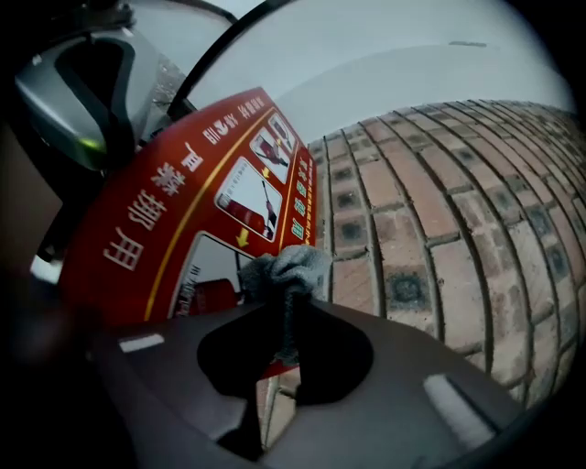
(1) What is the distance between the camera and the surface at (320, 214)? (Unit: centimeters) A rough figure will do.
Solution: I'd estimate 24cm.
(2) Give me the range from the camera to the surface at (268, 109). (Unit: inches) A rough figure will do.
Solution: About 7in from the camera.
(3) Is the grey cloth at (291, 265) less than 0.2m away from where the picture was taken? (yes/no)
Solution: Yes
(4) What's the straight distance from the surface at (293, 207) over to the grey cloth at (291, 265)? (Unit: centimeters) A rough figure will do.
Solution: It's about 8cm.
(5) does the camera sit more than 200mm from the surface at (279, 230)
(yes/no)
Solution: No
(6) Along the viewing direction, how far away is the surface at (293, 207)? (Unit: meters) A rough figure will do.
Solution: 0.17m from the camera.
